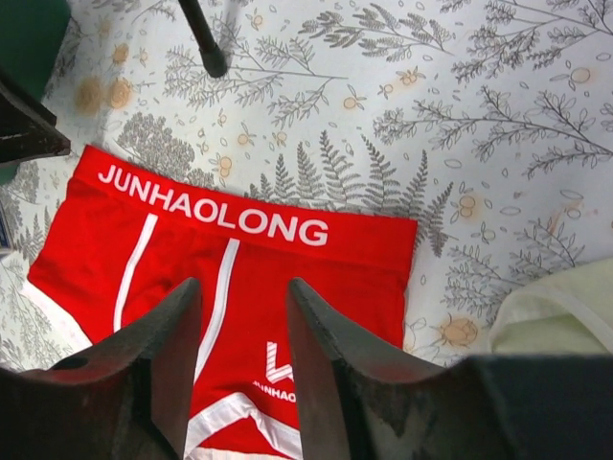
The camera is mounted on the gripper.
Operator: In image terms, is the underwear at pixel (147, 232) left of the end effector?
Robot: Yes
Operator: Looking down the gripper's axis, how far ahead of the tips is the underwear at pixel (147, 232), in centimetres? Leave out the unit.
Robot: 16.1
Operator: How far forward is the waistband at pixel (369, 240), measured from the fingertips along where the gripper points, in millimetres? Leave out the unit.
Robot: 100
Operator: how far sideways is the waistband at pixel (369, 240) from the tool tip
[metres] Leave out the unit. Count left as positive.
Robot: -0.087
